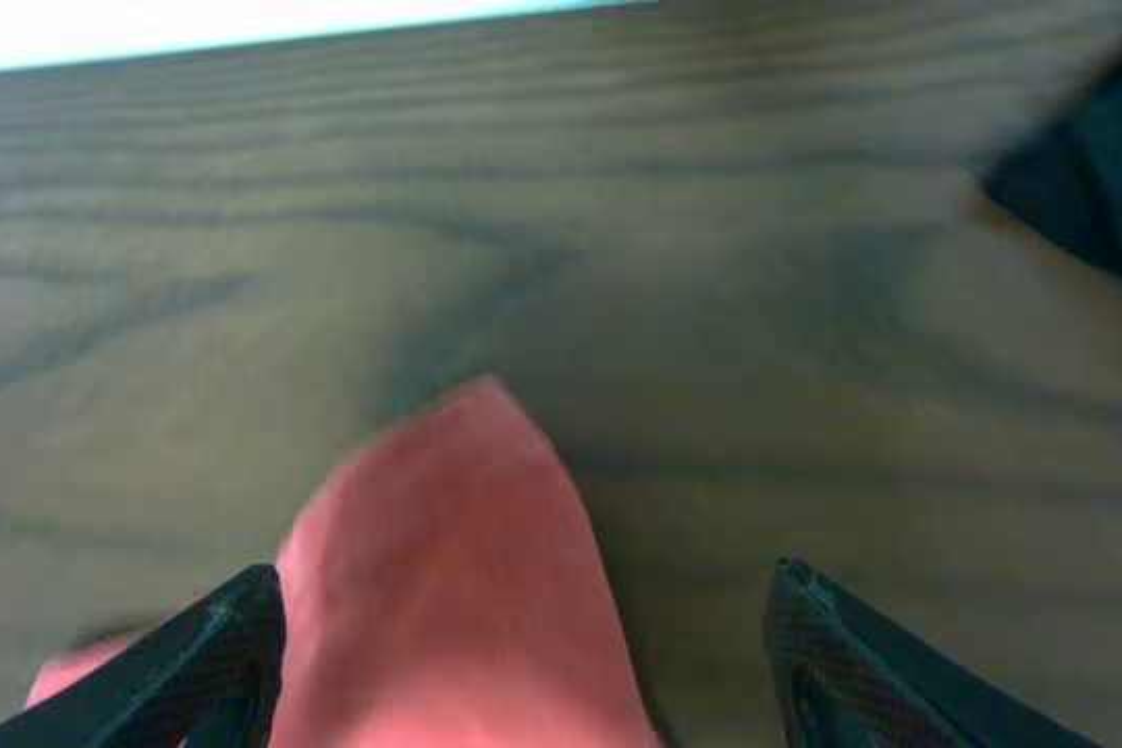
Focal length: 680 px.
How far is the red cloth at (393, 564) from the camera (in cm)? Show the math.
Actual size ≈ 6.4 cm
Edges: (277, 564), (599, 564)
Size in pixels = 599 − 277 = 322 px
Distance from the camera = focal length × actual size / size in pixels = 680 × 6.4 / 322 = 13.5 cm
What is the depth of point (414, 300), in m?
0.15
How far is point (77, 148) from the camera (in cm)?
17.1
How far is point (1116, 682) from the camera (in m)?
0.12
